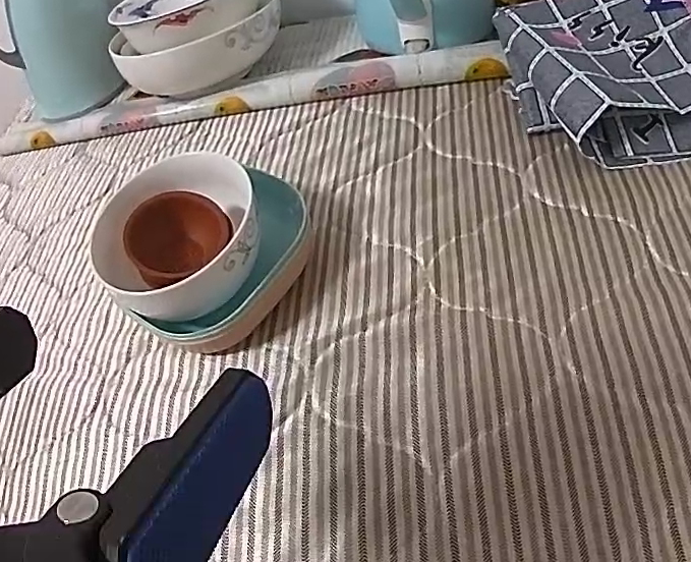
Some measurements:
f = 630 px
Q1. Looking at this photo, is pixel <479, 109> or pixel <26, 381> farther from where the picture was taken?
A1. pixel <479, 109>

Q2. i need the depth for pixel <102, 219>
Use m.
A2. 0.418 m

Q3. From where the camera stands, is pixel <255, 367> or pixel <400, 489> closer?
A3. pixel <400, 489>

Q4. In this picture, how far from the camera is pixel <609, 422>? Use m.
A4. 0.314 m

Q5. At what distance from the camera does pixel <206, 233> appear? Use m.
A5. 0.411 m

